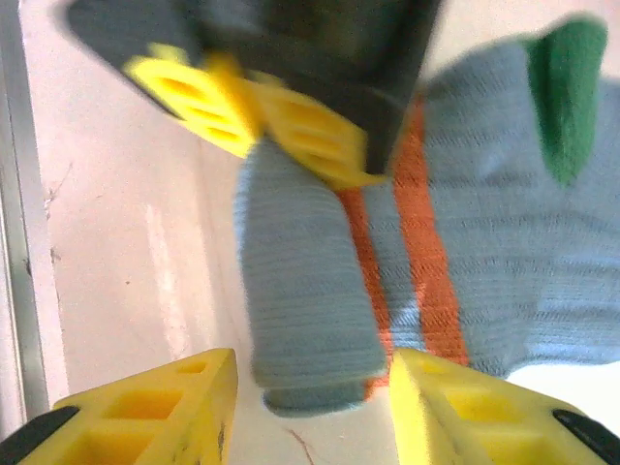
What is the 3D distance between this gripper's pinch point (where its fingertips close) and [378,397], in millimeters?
30

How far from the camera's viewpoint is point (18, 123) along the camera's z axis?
140mm

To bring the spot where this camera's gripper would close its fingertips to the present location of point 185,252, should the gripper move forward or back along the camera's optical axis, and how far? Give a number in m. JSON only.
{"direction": "forward", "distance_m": 0.030}

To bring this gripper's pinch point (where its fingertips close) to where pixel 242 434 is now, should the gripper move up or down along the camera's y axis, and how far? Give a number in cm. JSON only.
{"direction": "down", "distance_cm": 2.6}

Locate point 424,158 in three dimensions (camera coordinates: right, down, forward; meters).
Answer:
(0.037, -0.024, 0.120)

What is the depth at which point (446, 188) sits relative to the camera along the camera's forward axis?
4.72 inches

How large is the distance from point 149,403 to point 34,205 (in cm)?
9.7

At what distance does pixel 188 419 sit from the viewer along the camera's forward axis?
6.2cm

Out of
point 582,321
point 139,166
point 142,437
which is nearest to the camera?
point 142,437

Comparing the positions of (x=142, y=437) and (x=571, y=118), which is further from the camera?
(x=571, y=118)

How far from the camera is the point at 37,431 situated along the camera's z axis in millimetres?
58

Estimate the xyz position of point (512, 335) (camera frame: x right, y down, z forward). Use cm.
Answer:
(6.0, 3.0, 11.0)

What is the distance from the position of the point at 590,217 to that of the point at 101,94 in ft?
0.562

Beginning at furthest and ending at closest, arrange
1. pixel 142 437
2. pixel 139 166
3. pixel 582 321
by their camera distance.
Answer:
pixel 139 166
pixel 582 321
pixel 142 437

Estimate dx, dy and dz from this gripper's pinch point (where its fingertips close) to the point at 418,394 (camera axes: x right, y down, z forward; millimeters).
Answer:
(19, -3, -23)

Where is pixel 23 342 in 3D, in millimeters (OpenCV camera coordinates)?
(-92, 36, 122)

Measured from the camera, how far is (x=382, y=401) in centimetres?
11.1

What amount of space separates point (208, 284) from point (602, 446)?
3.98 inches

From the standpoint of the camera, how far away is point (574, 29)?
0.115 meters

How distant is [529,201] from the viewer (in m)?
0.118

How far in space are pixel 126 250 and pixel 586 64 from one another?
156 millimetres

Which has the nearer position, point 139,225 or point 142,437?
point 142,437

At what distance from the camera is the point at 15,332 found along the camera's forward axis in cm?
12.3

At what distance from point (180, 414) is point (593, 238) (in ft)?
0.403

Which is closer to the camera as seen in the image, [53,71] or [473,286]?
[473,286]

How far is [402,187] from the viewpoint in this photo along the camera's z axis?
12.0 centimetres
